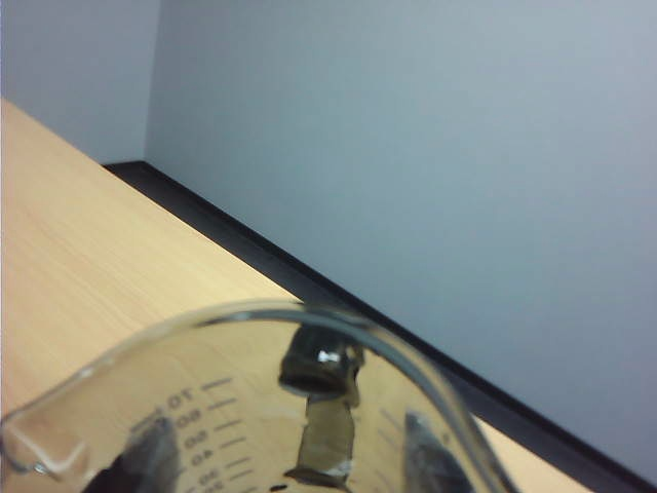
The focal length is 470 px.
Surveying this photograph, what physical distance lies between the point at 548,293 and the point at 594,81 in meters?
0.648

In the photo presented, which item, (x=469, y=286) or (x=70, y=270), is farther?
(x=469, y=286)

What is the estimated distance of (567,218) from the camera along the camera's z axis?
4.624 feet

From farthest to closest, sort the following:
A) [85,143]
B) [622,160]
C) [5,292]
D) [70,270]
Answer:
[85,143]
[622,160]
[70,270]
[5,292]

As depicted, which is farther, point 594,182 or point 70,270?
point 594,182

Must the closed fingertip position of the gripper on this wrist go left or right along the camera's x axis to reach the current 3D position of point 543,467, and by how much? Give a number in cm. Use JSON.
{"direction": "right", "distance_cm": 24.2}

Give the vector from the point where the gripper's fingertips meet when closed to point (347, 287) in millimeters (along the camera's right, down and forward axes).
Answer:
(62, 133, 1794)

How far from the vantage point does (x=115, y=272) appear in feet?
1.947

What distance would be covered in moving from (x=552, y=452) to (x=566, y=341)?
0.437 metres

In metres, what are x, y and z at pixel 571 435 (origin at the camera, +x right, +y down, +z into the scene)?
(0.834, 0.672, 1.651)

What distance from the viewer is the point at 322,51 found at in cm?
161.0

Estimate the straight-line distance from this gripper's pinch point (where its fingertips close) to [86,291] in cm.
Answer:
53.5

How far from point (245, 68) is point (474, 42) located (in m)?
0.873

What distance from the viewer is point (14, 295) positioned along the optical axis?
511mm

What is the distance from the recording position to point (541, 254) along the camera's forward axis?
148.4cm

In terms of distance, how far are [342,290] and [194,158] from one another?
903 mm

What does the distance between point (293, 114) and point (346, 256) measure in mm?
578

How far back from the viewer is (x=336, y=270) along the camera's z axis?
1.893 m

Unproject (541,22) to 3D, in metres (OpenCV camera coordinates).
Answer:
(0.564, -0.607, 1.278)

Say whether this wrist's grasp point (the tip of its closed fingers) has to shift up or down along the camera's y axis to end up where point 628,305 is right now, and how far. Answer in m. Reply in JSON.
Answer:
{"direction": "down", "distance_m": 0.146}

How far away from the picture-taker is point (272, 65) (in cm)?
173.4

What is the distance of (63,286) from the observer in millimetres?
546

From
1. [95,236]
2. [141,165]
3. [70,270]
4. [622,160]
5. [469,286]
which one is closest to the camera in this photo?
[70,270]

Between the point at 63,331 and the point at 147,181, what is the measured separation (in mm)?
2004

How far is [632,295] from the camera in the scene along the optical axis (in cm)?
140.3

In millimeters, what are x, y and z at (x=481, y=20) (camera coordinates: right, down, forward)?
(421, -642, 1340)

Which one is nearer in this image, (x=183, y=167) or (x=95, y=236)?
(x=95, y=236)
